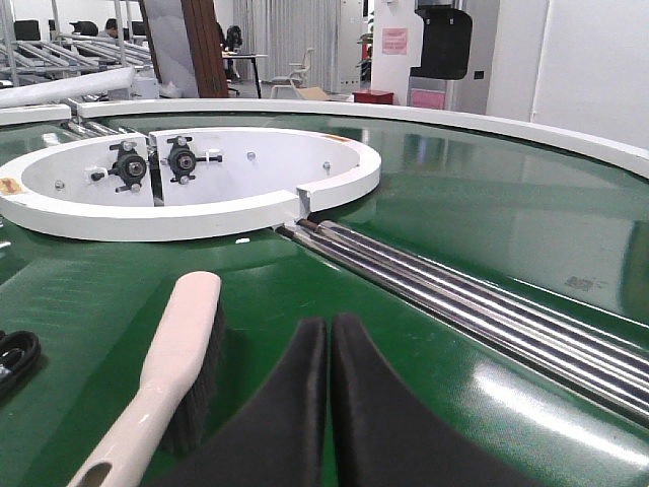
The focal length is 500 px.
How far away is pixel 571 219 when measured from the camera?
733mm

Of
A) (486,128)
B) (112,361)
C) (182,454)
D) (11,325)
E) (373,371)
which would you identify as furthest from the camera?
(486,128)

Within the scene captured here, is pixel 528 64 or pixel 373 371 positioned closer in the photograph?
pixel 373 371

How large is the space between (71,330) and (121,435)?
253mm

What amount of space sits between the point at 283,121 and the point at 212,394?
4.133ft

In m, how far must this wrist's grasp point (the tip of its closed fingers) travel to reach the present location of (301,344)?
0.018

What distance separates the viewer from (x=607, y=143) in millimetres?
1087

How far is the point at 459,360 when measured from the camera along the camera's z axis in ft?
1.343

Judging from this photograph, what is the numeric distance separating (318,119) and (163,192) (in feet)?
2.063

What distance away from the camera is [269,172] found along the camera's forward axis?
3.799 ft

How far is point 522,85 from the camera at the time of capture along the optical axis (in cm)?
349.9

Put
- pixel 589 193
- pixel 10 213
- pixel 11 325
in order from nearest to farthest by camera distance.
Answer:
1. pixel 11 325
2. pixel 10 213
3. pixel 589 193

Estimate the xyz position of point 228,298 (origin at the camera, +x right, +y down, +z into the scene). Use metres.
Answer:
(-0.097, 0.071, 0.502)

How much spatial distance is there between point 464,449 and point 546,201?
0.817 metres

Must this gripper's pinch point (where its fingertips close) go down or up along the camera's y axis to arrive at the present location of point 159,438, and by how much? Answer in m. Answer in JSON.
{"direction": "down", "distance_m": 0.075}

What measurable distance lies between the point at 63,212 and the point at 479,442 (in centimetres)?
53.4

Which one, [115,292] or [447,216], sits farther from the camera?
[447,216]

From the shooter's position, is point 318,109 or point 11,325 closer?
point 11,325

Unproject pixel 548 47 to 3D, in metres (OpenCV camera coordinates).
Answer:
(1.454, -1.184, 3.313)

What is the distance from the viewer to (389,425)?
72 millimetres

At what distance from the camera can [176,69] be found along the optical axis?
217.6 centimetres

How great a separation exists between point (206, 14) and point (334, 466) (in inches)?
77.66

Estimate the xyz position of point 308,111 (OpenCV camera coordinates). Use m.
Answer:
(-0.056, -0.392, 1.683)

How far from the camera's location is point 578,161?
41.74 inches

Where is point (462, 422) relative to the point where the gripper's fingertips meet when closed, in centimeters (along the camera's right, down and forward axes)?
(9.3, 10.3, 22.4)

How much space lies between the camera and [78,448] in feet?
1.050

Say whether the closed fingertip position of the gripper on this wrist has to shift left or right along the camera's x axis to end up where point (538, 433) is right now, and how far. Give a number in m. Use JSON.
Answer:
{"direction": "right", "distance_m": 0.141}
